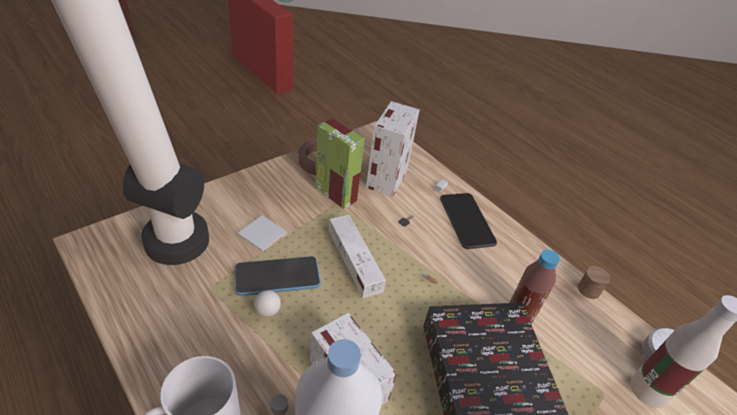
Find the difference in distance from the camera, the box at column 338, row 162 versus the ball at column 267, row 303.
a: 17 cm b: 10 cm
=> a
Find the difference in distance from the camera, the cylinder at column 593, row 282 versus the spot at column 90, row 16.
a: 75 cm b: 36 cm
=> b
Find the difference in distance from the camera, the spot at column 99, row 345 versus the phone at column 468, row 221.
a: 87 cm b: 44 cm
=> b
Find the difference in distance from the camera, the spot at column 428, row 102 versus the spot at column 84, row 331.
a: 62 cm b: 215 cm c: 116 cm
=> c
